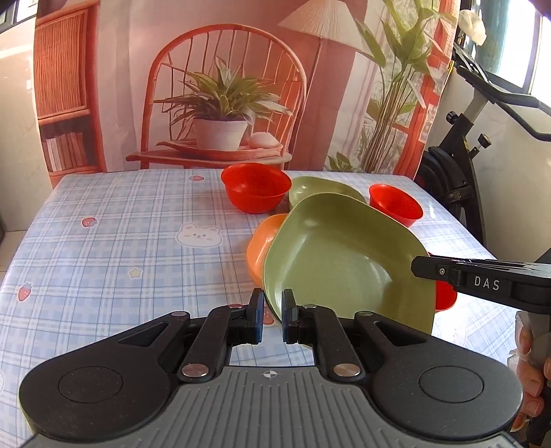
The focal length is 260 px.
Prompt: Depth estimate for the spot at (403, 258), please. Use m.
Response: 0.209 meters

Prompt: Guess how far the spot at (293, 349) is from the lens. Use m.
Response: 0.240 meters

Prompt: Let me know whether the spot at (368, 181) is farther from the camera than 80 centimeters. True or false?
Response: false

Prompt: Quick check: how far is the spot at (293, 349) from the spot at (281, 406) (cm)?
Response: 21.0 centimeters

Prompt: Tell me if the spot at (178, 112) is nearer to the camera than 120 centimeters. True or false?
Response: true

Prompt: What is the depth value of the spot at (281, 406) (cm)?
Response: 4.7 centimeters

